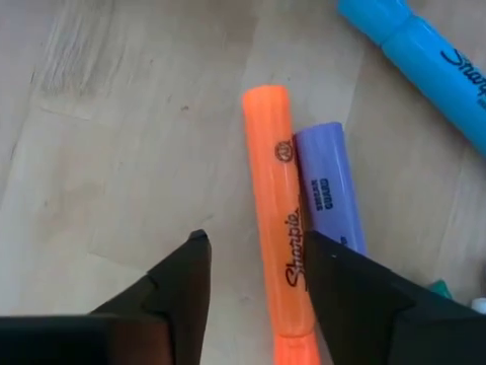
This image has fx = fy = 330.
Relative to the blue marker @ (449, 75), the gripper is on the left.
The side of the image the orange marker @ (280, 223) must move toward to reach the blue marker @ (449, 75) is the right.
Looking at the purple marker @ (327, 198), you'd find the gripper off to the left in this shot.
Vertical direction in the photo, the orange marker @ (280, 223) to the blue marker @ (449, 75): up.
Toward the purple marker @ (327, 198), the blue marker @ (449, 75) must move in the image in this vertical direction: down.
